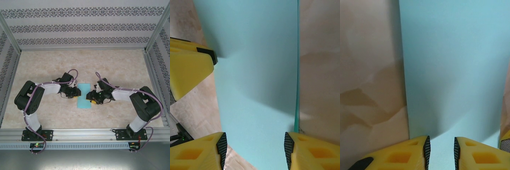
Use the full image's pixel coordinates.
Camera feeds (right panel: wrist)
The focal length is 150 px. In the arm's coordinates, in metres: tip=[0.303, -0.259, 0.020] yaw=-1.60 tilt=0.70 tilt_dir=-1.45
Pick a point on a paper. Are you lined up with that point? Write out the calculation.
Paper: at (458, 63)
Going straight down, the gripper lands at: (436, 138)
Gap right in the picture: about 0.017 m
Gap up in the picture: about 0.050 m
Picture right, in the arm's axes = (cos(yaw), sin(yaw)) = (cos(-1.60), sin(-1.60)) = (-0.029, -1.000)
Picture up, in the arm's axes = (-sin(yaw), cos(yaw)) = (1.000, -0.029)
Move = gap right * picture right + gap up * picture up = 0.017 * (-0.029, -1.000) + 0.050 * (1.000, -0.029) = (0.050, -0.018) m
Goal = tip + move = (0.303, -0.259) + (0.050, -0.018) = (0.353, -0.277) m
Length of the move = sqrt(0.050^2 + (-0.018)^2) = 0.053 m
Lined up (within 0.02 m)? 0.053 >= 0.02, so no
